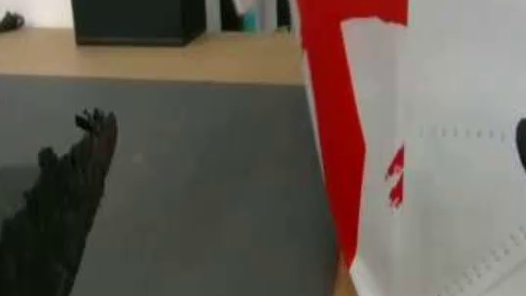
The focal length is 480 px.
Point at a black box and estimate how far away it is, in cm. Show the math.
Location: (145, 3)
Opposite edges: (72, 3), (204, 3)
Apparent size = 204 - 72 = 132 px
True size ~ 22.3 cm
Depth = focal length * true size / apparent size = 480 * 22.3 / 132 = 81.1 cm
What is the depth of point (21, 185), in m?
0.089
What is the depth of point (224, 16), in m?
1.028
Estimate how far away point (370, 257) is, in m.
0.250
